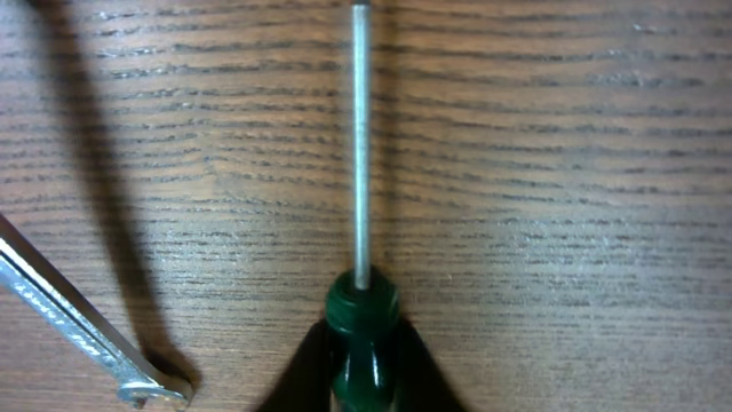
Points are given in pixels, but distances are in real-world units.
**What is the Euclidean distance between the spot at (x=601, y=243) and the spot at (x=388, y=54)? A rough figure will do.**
I'd say 6 centimeters.

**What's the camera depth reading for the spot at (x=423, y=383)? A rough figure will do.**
It's roughly 6 centimeters from the lens.

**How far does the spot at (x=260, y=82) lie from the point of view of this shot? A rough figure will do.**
It's roughly 7 centimeters from the lens.

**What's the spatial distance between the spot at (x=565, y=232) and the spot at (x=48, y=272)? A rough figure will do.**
Estimated: 11 centimeters.

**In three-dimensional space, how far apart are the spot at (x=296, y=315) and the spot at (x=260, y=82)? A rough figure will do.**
Somewhere around 6 centimeters.

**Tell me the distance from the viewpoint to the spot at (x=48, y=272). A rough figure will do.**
Maybe 7 centimeters.

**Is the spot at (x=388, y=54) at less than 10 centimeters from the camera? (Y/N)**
Y

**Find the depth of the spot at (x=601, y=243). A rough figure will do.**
Its depth is about 8 centimeters.

